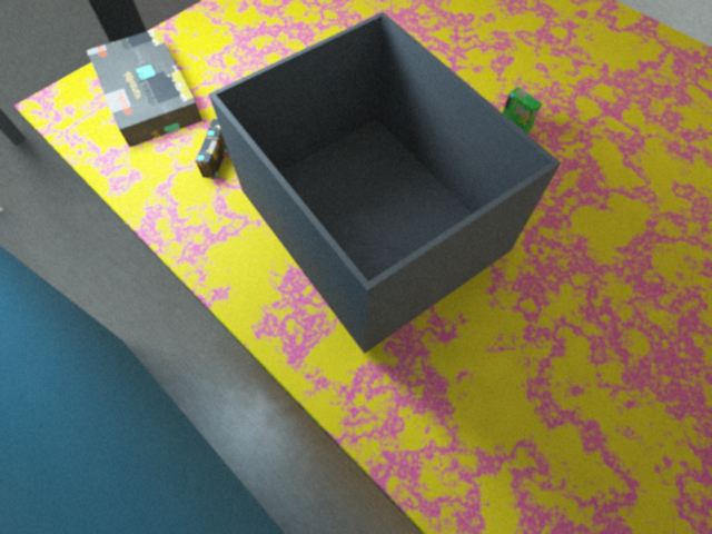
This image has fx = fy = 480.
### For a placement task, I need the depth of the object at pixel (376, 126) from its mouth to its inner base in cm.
21.0 cm.

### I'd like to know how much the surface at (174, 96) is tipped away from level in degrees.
0°.

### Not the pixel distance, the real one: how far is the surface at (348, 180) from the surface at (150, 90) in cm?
41.0 cm.

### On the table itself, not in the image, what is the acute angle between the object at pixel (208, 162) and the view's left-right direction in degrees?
80°.

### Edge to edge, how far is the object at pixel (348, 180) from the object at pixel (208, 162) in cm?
5.6 cm.

